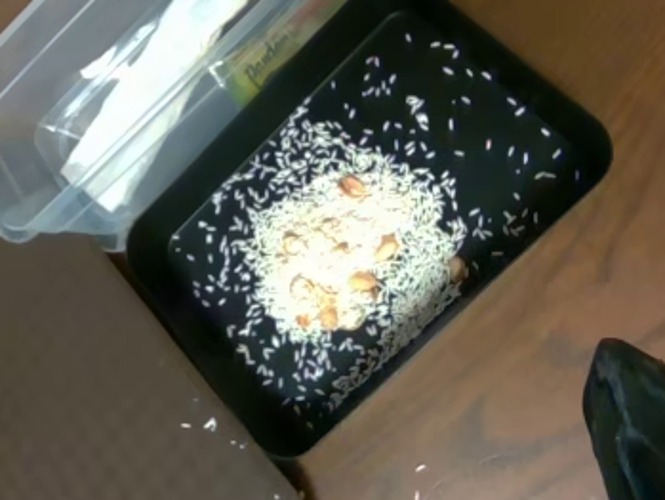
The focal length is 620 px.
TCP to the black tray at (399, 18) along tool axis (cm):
35.9
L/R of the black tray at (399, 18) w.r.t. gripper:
right
